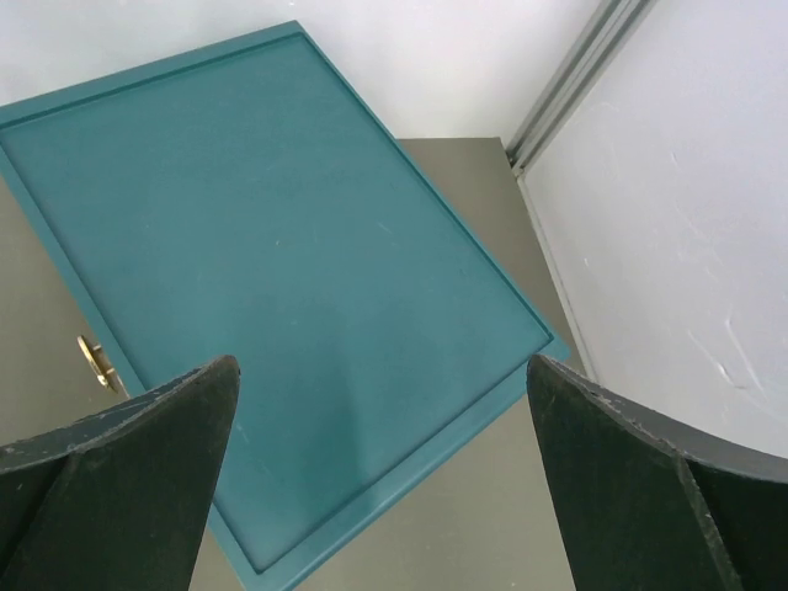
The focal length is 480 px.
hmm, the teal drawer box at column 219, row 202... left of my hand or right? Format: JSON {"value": "left"}
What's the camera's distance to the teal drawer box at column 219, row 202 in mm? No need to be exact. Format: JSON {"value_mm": 310}
